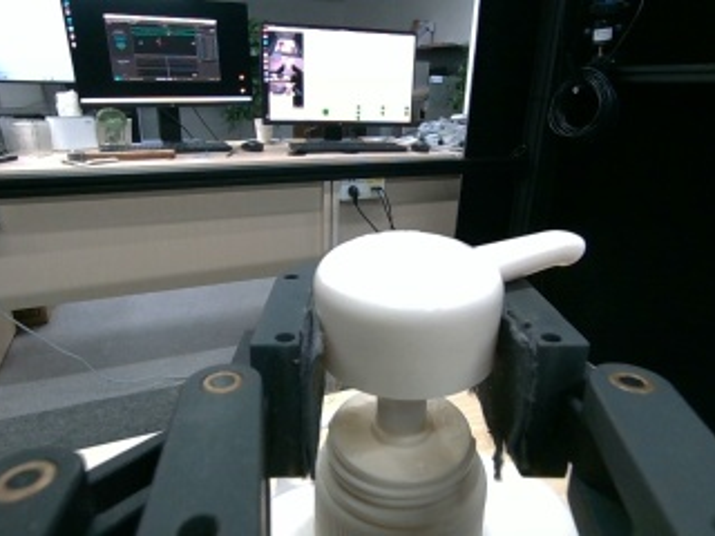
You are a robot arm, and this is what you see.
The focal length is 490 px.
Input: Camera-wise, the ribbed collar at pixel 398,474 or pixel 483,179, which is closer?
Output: The ribbed collar at pixel 398,474
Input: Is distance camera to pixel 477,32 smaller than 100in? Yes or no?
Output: Yes
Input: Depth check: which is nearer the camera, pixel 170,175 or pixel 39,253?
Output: Pixel 170,175
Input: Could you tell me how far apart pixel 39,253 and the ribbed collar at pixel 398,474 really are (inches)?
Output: 64in
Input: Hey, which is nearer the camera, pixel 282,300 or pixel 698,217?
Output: Pixel 282,300
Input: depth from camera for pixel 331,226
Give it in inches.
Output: 69in
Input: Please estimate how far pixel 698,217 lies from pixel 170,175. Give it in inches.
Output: 46in
